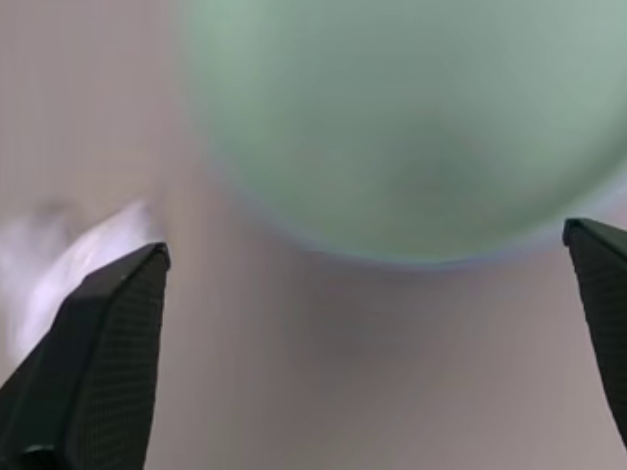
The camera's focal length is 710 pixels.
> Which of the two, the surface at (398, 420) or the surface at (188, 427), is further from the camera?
the surface at (188, 427)
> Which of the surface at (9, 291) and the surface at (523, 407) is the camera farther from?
the surface at (9, 291)
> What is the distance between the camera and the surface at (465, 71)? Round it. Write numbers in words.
twenty-three centimetres
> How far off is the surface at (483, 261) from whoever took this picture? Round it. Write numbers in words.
twenty-three centimetres
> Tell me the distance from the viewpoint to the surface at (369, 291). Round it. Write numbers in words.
twenty-five centimetres
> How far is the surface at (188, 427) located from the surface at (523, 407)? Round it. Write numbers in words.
thirteen centimetres
